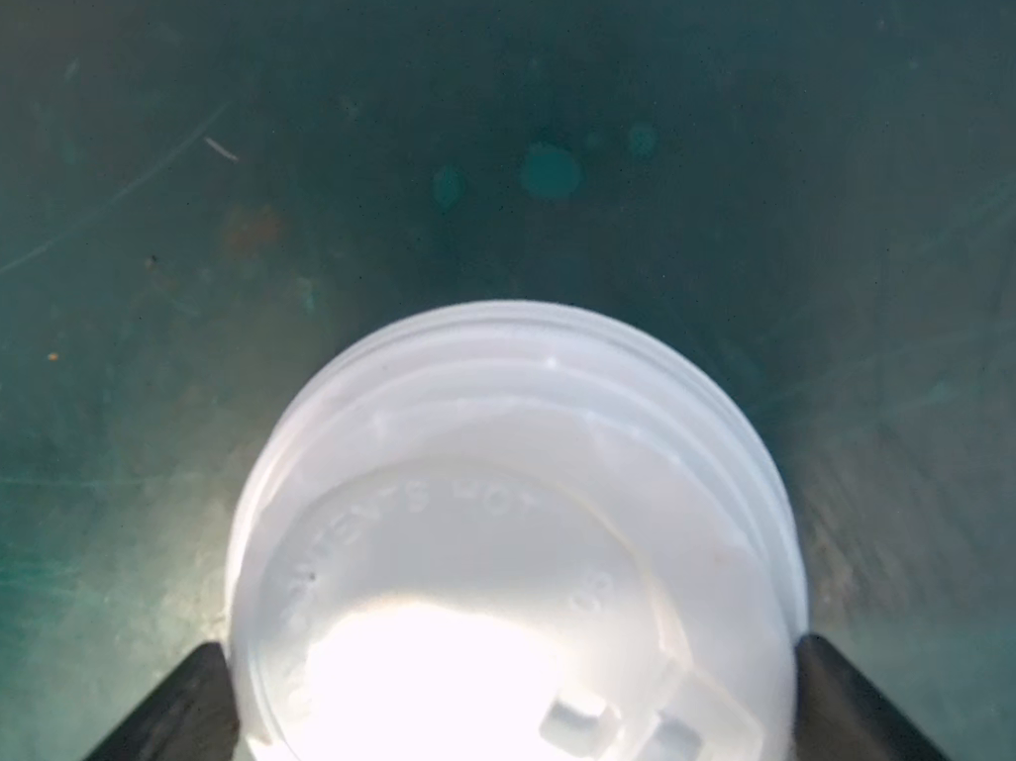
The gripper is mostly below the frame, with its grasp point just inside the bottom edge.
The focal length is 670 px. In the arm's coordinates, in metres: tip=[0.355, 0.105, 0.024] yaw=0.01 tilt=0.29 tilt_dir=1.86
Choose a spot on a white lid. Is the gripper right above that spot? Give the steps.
White lid: at (523, 600)
Spot straight below the gripper: (496, 691)
Error right in the picture: about 0.003 m
Error up in the picture: about 0.020 m
Picture right, in the arm's axes = (cos(yaw), sin(yaw)) = (cos(0.01), sin(0.01)) = (1.000, 0.010)
Picture up, in the arm's axes = (-sin(yaw), cos(yaw)) = (-0.010, 1.000)
Move = error right * picture right + error up * picture up = 0.003 * (1.000, 0.010) + 0.020 * (-0.010, 1.000) = (0.003, 0.020) m
Target = tip + move = (0.355, 0.105) + (0.003, 0.020) = (0.358, 0.125) m
Length of the move = sqrt(0.003^2 + 0.020^2) = 0.02022 m
Lined up (within 0.02 m)? 0.02022 >= 0.02, so no
